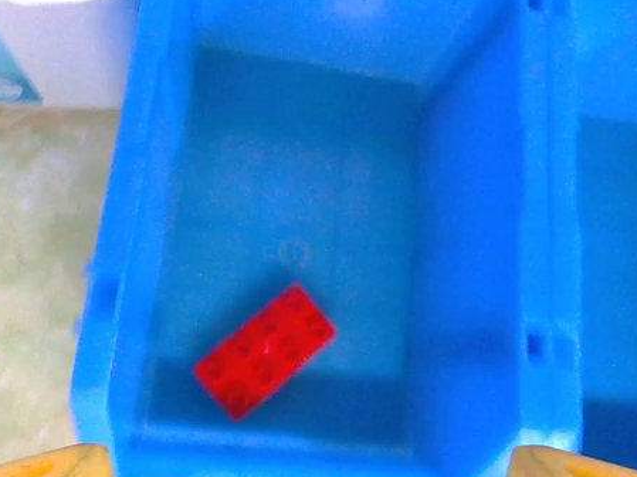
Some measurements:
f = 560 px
**Between the blue tray @ x=117, y=278 and the image centre, which has the larger pixel x-coordinate, the object or the centre?**
the centre

**Compared with panning left, does panning the camera right carry less or more chance of the blue tray @ x=117, y=278 blocking the middle of the view?**
less

